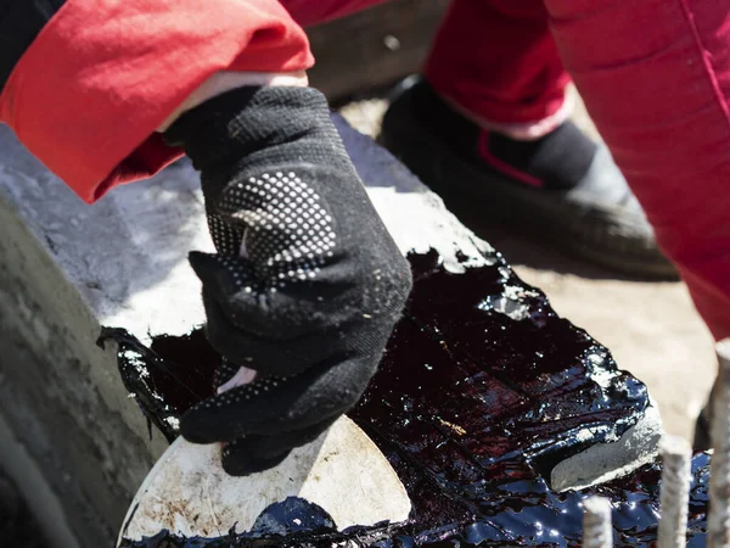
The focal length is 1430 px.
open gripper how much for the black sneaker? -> roughly 9.1 cm
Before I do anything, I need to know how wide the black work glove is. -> roughly 8.9 cm
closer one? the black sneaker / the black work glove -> the black work glove
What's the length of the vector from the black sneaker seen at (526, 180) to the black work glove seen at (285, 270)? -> roughly 52.3 cm
